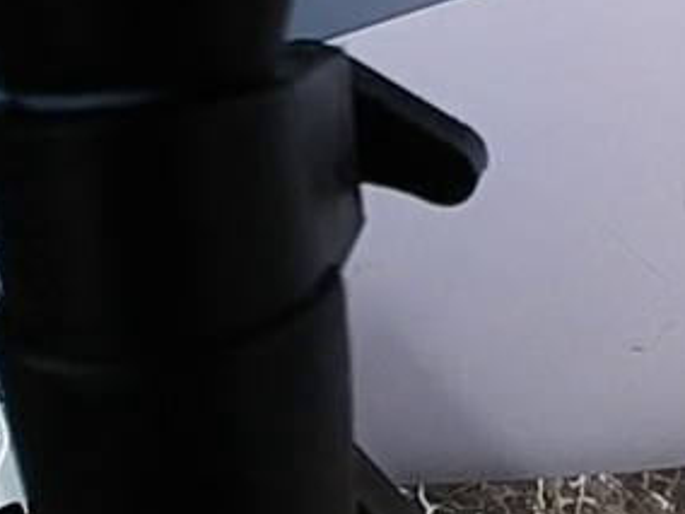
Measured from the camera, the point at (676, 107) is 71.7 cm away.
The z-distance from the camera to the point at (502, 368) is 81.4 cm.
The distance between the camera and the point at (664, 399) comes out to 82.5 cm.
